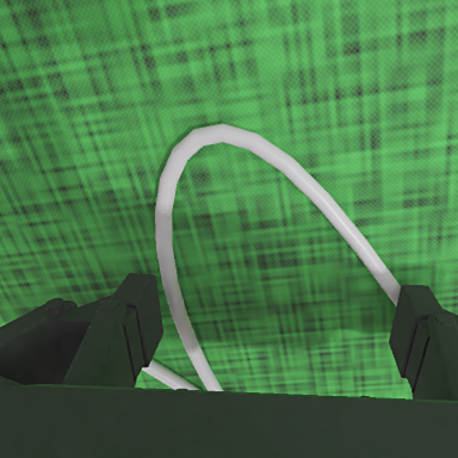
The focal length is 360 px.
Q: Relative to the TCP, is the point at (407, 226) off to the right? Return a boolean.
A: true
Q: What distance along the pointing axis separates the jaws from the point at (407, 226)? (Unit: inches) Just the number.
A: 0.2
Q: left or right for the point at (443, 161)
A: right
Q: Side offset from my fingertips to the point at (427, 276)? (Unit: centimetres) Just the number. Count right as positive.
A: 5.1
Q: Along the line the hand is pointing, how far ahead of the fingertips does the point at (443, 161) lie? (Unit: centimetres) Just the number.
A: 0.6
